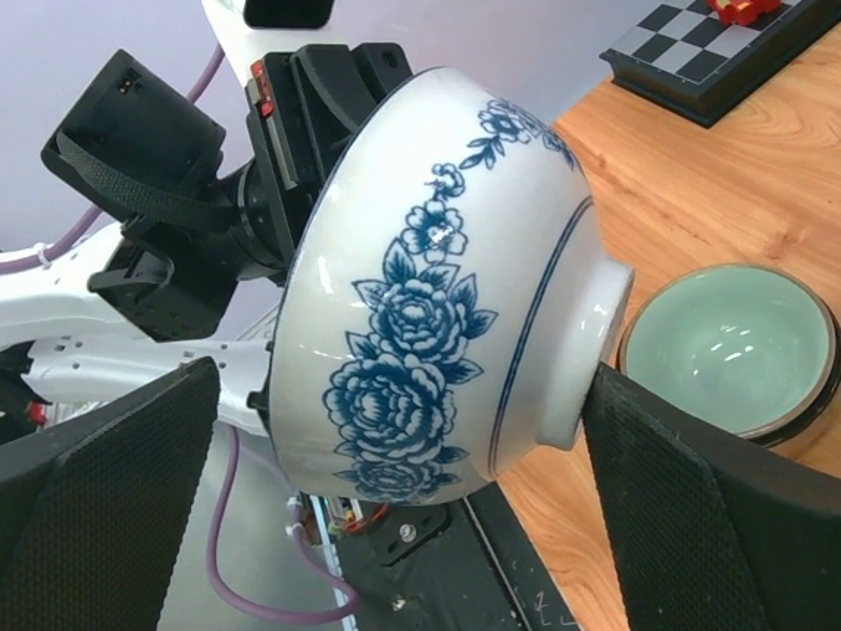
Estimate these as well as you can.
Operator: Which one's closer to my fingers, the floral bowl near [457, 286] or the green bowl near [729, 339]?
Robot: The floral bowl.
